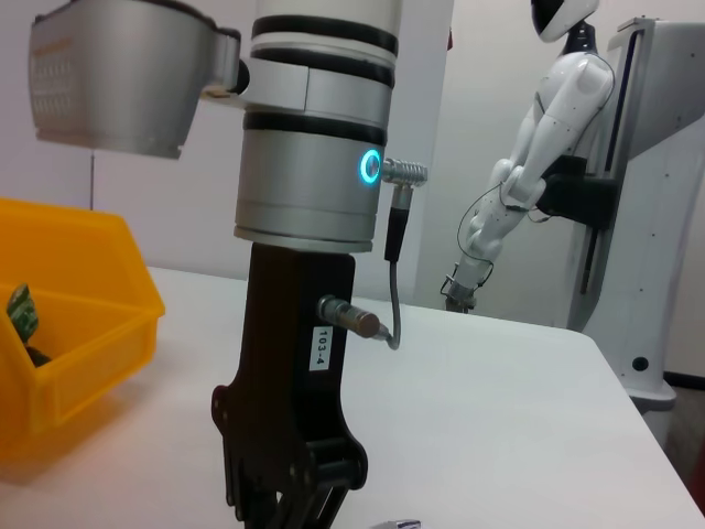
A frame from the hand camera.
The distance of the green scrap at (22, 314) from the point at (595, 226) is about 1.736 m.
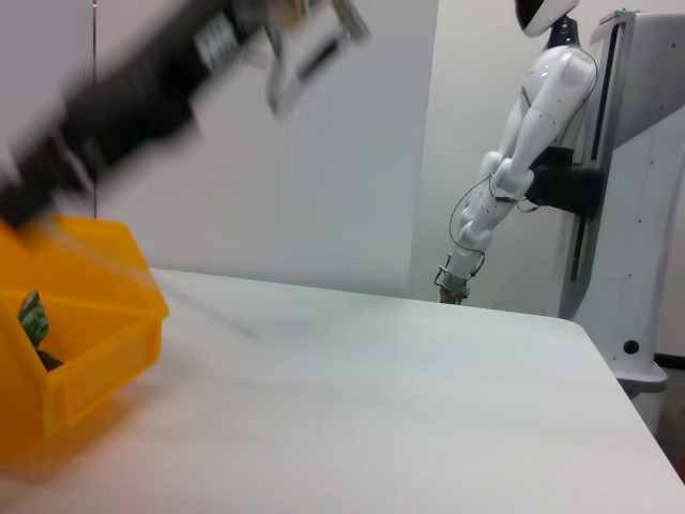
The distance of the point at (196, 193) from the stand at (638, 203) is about 1.457 m.
